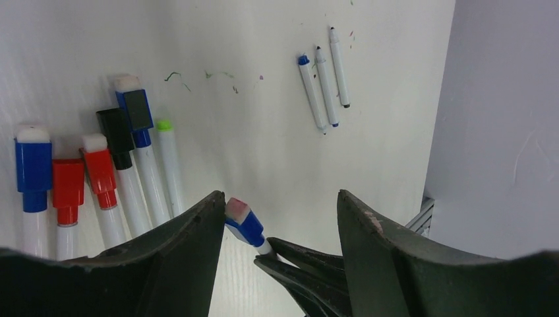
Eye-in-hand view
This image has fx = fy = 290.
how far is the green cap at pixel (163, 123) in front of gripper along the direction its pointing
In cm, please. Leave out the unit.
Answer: 4.8
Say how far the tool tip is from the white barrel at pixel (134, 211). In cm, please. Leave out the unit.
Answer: 9.7
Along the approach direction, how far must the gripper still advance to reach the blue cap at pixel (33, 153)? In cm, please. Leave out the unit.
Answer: 0.5
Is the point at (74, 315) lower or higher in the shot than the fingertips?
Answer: lower
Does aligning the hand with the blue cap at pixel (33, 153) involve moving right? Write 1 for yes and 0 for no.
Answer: 0
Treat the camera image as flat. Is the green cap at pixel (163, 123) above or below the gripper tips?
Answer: above
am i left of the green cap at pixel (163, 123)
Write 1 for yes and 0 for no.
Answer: 0
